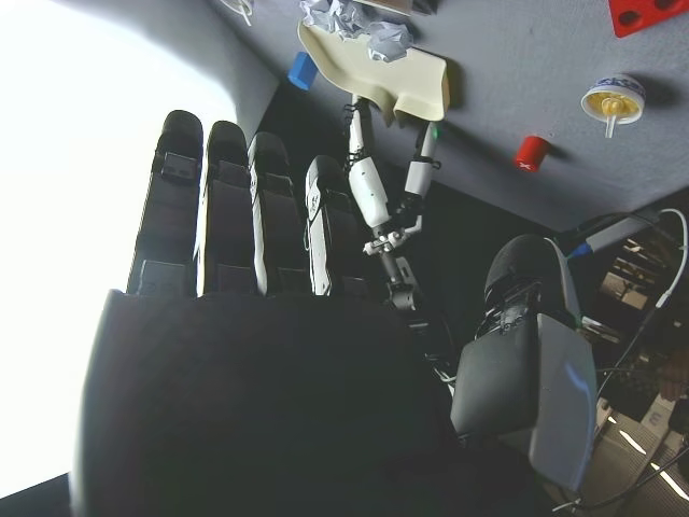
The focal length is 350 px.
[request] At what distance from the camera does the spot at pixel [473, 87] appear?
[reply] 36.9 cm
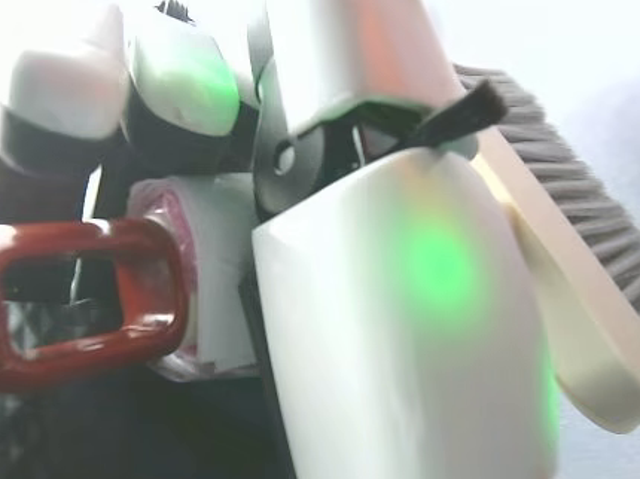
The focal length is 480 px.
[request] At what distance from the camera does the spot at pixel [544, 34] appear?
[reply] 26.7 cm
